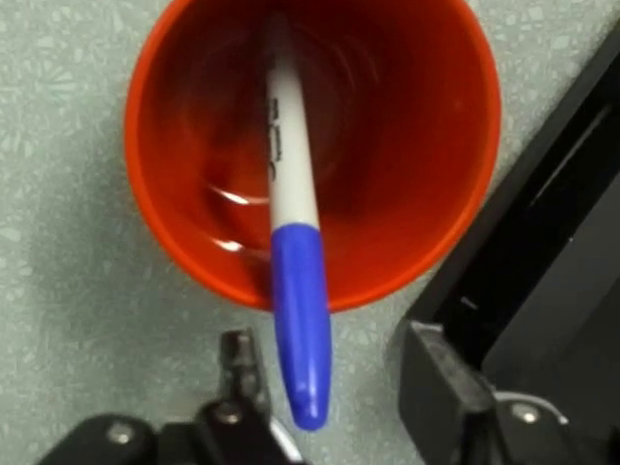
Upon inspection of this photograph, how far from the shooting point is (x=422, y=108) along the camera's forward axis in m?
0.211

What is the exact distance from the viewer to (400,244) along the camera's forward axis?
20.2 cm

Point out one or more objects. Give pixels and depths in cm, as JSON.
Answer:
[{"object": "blue cap", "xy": [304, 322], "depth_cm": 17.0}]

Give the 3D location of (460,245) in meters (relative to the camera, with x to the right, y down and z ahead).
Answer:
(0.054, 0.005, 0.285)

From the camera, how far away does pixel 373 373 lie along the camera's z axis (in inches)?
11.51

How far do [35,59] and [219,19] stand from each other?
0.067 m

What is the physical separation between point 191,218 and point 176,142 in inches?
1.23

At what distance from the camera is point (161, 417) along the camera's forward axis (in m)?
0.276

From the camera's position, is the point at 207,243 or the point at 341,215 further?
the point at 341,215

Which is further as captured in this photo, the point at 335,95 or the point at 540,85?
the point at 540,85

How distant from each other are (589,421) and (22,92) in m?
0.215

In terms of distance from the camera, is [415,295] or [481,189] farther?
[415,295]

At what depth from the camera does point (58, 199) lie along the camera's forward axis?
0.249 meters

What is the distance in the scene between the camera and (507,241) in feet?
0.915

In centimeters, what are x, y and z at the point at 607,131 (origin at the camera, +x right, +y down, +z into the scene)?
(9.5, -3.2, 26.2)

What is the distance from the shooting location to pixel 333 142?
25.3 cm

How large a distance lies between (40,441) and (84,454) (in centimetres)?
18.1

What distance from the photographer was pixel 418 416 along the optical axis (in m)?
0.164
